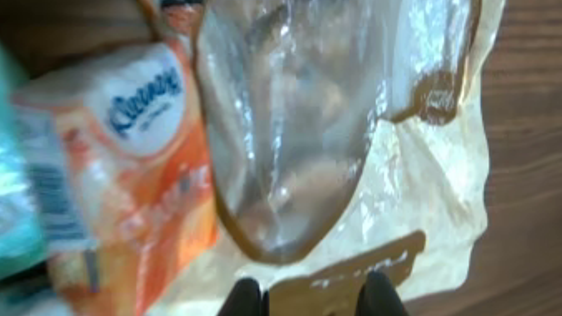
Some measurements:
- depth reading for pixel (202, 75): 167 mm
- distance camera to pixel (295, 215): 197 mm
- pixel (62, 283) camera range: 166 mm
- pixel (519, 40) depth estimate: 234 mm
